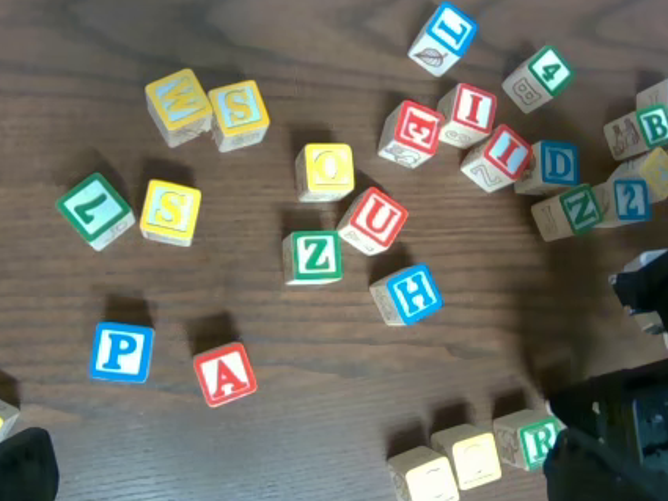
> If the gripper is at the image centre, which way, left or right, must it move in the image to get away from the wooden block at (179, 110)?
Right.
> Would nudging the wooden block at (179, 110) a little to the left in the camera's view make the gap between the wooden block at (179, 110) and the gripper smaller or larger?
Larger.
